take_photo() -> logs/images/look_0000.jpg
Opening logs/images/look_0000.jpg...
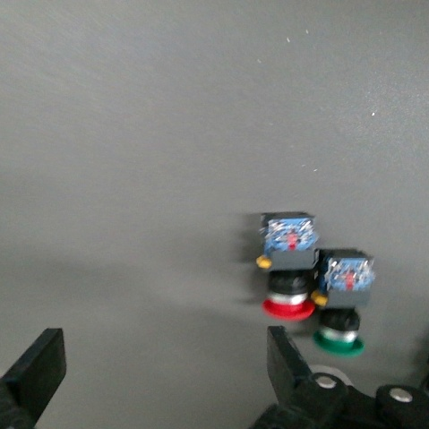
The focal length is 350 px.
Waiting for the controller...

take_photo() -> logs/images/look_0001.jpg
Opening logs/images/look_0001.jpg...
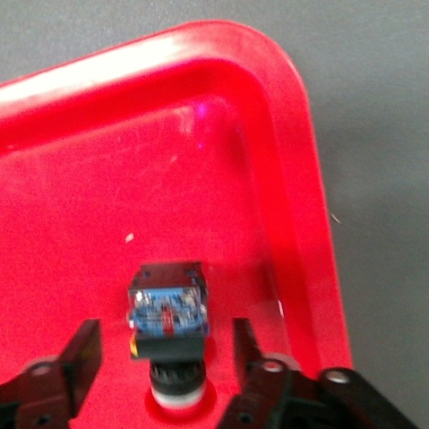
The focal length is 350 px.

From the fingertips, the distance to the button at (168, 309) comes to 1.0 inches.
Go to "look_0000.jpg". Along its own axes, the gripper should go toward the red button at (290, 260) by 3.3 inches right and 1.0 inches up.
